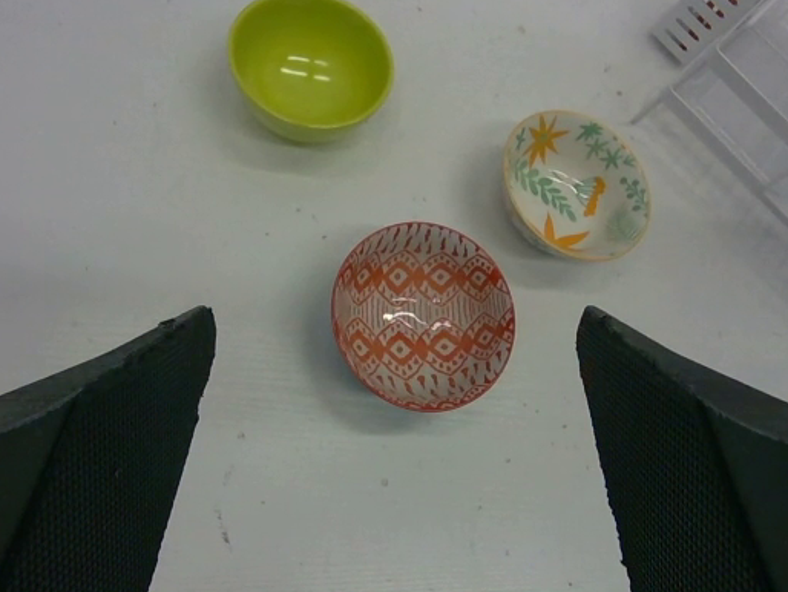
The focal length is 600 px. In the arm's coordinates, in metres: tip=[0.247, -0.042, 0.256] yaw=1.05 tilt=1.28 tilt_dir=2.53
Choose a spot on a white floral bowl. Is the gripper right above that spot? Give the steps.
White floral bowl: pixel (577, 194)
Spot straight below the gripper: (290, 448)
Offset right in the image ≈ 0.210 m
Offset up in the image ≈ 0.199 m
Image right, in the arm's axes = (cos(yaw), sin(yaw)) = (cos(1.05), sin(1.05)) = (0.498, 0.867)
Image up, in the arm's axes = (-sin(yaw), cos(yaw)) = (-0.867, 0.498)
Move = offset right × image right + offset up × image up = 0.210 × (0.498, 0.867) + 0.199 × (-0.867, 0.498) = (-0.068, 0.281) m
Goal = tip + move = (0.247, -0.042) + (-0.068, 0.281) = (0.179, 0.239) m
Length of the move = √((-0.068)² + 0.281²) = 0.289 m
Lined up (within 0.02 m)? 0.289 ≥ 0.02, so no
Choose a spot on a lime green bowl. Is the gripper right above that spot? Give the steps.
Lime green bowl: pixel (308, 55)
Spot straight below the gripper: (290, 448)
Offset right in the image ≈ -0.013 m (as if seen from straight overhead; perspective puts the point's pixel right of the landing spot)
Offset up in the image ≈ 0.270 m
Image right, in the arm's axes = (cos(yaw), sin(yaw)) = (cos(1.05), sin(1.05)) = (0.498, 0.867)
Image up, in the arm's axes = (-sin(yaw), cos(yaw)) = (-0.867, 0.498)
Move = offset right × image right + offset up × image up = -0.013 × (0.498, 0.867) + 0.270 × (-0.867, 0.498) = (-0.241, 0.123) m
Goal = tip + move = (0.247, -0.042) + (-0.241, 0.123) = (0.006, 0.081) m
Length of the move = √((-0.241)² + 0.123²) = 0.271 m
Lined up (within 0.02 m)? 0.271 ≥ 0.02, so no
